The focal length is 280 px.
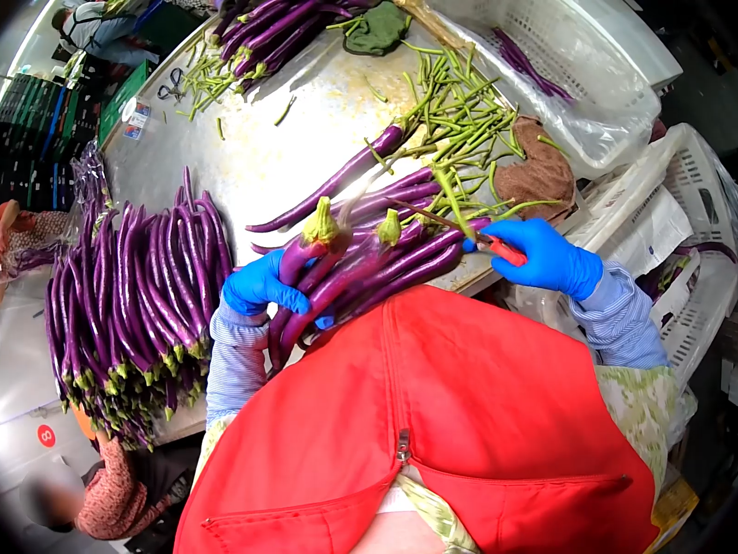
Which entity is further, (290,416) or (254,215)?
(254,215)

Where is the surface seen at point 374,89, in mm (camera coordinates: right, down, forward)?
(12, -360, 458)

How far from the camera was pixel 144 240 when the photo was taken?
0.490 meters

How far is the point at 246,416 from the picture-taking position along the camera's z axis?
24.8 centimetres

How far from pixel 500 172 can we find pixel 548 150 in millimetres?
105

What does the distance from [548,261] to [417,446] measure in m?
0.214

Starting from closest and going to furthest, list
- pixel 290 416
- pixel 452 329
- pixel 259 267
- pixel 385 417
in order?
pixel 385 417 < pixel 290 416 < pixel 452 329 < pixel 259 267

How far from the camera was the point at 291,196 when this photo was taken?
51.4 centimetres

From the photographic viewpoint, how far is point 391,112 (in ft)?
1.502

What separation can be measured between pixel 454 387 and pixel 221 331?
27.9 centimetres

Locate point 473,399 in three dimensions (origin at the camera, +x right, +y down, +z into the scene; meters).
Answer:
(0.079, 0.091, 0.187)

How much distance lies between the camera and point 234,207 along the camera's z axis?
0.539m

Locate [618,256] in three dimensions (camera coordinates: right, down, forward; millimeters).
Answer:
(465, -38, 372)

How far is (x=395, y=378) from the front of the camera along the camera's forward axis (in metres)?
0.223

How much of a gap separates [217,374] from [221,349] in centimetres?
3.7

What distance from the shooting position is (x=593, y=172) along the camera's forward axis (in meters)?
0.428

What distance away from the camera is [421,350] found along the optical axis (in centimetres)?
23.5

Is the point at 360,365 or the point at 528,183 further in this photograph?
the point at 528,183

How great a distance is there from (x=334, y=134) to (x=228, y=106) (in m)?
0.299

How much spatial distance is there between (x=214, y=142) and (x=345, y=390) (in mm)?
615

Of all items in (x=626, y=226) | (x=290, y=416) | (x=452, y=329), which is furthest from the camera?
(x=626, y=226)

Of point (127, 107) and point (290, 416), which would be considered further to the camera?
point (127, 107)

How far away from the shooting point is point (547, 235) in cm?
24.9
